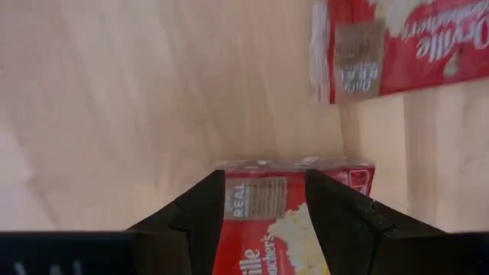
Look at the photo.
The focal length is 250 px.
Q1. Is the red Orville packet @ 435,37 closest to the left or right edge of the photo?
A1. Right

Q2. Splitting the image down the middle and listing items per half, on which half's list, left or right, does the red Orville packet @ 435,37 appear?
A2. Right

